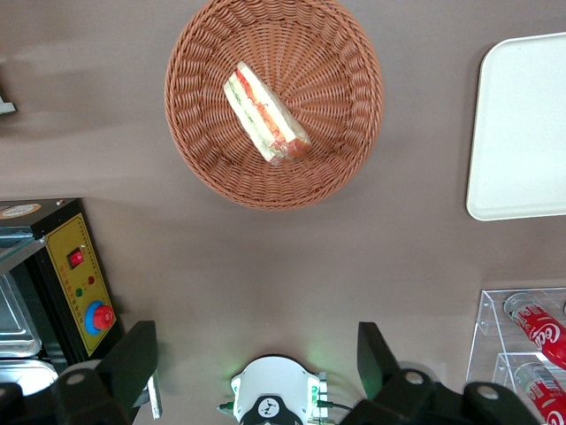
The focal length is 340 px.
<question>Can you measure the black control box at x=76, y=274 to the sandwich at x=264, y=116, in centimetres?</question>
<answer>~41.0 centimeters</answer>
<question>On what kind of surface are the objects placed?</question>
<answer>The objects are placed on a plain, smooth, greyish-beige surface.</answer>
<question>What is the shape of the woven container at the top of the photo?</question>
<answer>Round</answer>
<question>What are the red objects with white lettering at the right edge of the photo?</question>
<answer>Coca-Cola bottles</answer>
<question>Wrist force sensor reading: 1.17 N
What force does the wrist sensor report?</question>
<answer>The wrist sensor reports a force of 1.17 N.</answer>
<question>Along the viewing direction, how far away is the basket at x=340, y=150, in centimetres?</question>
<answer>~50.5 centimeters</answer>
<question>What's the length of the vector from the tray at x=522, y=132 to the basket at x=340, y=150, in centimetres?</question>
<answer>~27.1 centimeters</answer>
